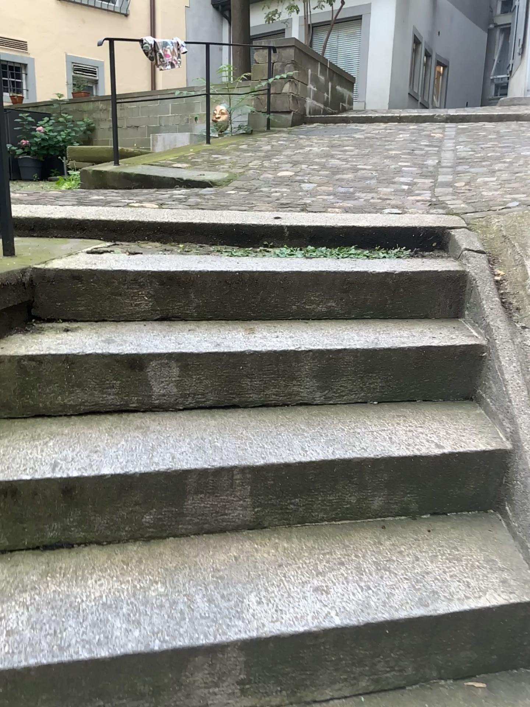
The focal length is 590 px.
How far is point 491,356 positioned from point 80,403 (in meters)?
1.18

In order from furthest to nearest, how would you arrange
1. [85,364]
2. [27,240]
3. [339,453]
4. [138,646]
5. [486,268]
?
1. [27,240]
2. [486,268]
3. [85,364]
4. [339,453]
5. [138,646]

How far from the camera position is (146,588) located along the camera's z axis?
1188 mm

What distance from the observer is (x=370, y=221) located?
2.66m

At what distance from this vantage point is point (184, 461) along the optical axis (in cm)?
137

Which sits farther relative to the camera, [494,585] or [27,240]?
[27,240]

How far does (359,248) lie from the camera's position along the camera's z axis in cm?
230

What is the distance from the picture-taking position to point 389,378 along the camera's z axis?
5.75 feet

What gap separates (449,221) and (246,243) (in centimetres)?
96

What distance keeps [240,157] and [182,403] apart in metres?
3.13

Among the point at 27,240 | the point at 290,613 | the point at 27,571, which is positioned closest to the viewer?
the point at 290,613

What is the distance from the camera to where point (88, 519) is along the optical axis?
133 centimetres

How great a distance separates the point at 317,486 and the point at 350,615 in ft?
1.10

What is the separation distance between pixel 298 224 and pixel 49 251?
1.05 m

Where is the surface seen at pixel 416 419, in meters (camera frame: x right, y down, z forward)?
(0.43, 0.21, 1.64)

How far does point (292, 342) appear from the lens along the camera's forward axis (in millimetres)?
1712

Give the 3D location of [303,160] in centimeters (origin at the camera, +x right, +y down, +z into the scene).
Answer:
(28, -132, 418)

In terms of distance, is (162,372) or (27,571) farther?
(162,372)

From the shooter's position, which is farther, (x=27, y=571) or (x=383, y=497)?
(x=383, y=497)

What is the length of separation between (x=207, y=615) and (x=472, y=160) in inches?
148

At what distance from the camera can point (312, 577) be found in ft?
4.07

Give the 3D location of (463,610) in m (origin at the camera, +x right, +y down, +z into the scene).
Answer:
(0.40, 0.53, 1.19)

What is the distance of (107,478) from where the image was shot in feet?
4.28
